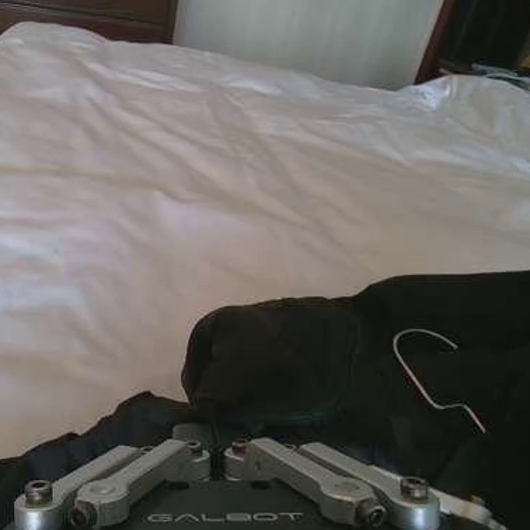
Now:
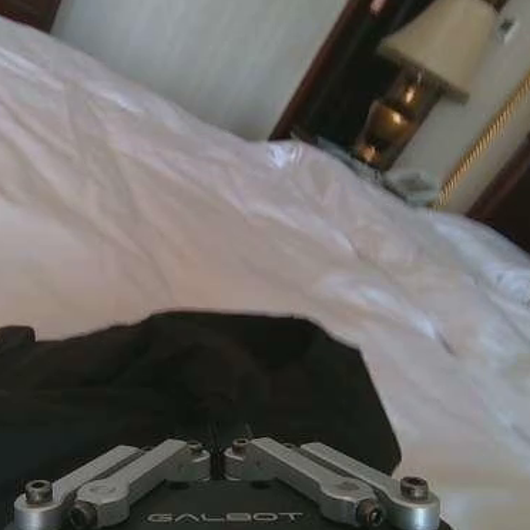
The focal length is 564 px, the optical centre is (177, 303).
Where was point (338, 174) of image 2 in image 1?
[506, 97]
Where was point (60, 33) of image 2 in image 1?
[181, 40]
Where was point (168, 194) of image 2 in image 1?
[323, 163]
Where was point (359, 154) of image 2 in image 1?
[527, 68]
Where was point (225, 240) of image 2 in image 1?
[392, 193]
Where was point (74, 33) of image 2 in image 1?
[194, 36]
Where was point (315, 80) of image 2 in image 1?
[457, 4]
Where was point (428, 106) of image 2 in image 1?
out of view
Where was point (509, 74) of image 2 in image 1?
out of view
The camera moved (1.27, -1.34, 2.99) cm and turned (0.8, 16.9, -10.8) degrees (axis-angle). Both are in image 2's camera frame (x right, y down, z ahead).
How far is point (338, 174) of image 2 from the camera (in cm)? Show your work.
Same point in image 1: (506, 97)
Lens distortion: small
Without the rotation = (506, 97) rotated by (-0.8, -16.9, 10.8) degrees = (338, 172)
Shift in y = 172 - 174 = -2 px, too small to triangulate
Estimated depth ≈ 144.4 cm
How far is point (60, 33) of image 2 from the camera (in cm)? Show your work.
Same point in image 1: (181, 40)
Lens distortion: small
Without the rotation = (181, 40) rotated by (-0.8, -16.9, 10.8) degrees = (63, 32)
Shift in x = 63 - 60 = 3 px, too small to triangulate
Estimated depth ≈ 305.8 cm
